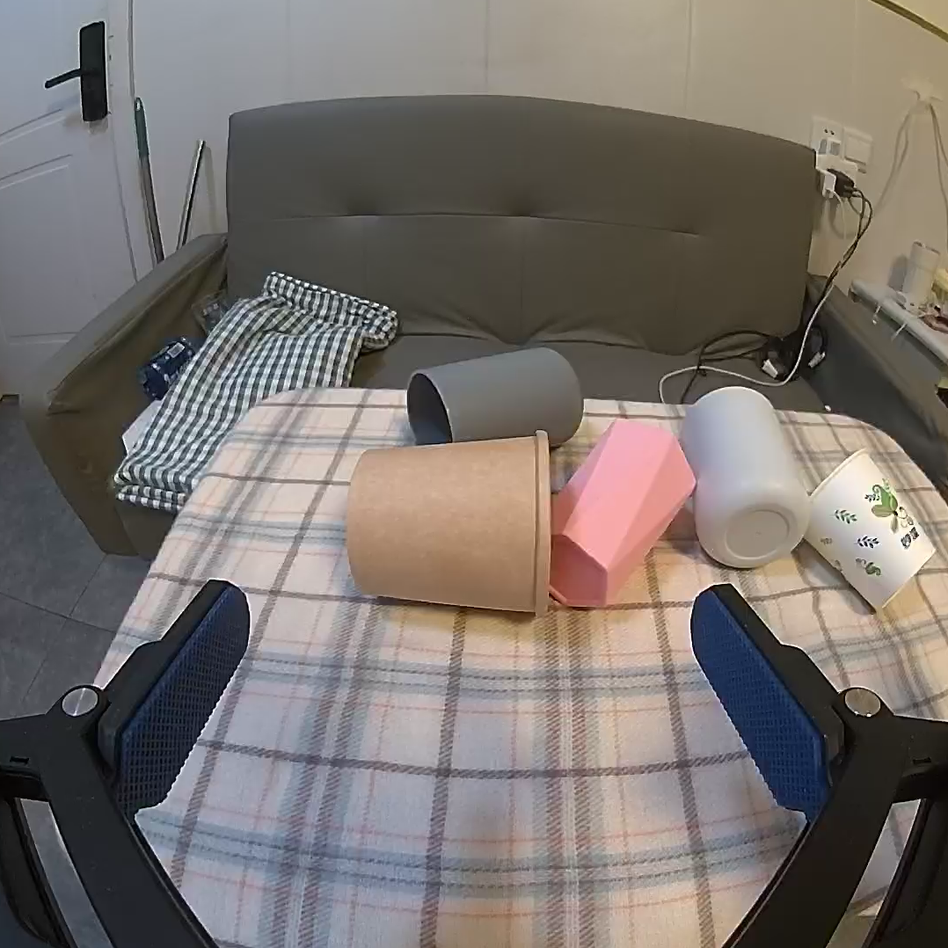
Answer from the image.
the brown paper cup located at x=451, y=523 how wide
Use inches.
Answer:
Roughly 3.4 inches.
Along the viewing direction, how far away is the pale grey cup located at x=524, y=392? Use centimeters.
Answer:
It's roughly 33.2 centimeters from the lens.
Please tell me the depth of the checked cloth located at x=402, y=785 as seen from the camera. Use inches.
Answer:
It's roughly 7.3 inches from the lens.
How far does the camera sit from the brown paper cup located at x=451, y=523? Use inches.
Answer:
Estimated at 8.8 inches.
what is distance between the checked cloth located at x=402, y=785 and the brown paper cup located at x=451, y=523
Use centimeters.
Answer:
My estimate is 11.4 centimeters.
